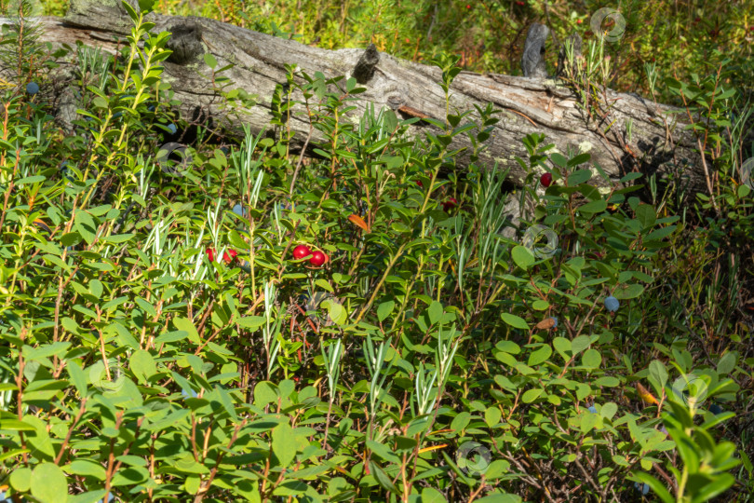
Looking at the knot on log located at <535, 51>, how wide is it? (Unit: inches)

0.8

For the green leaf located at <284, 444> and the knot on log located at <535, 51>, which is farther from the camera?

knot on log

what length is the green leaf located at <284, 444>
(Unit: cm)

1.8

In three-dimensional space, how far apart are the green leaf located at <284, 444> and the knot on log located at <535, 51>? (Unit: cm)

61.1

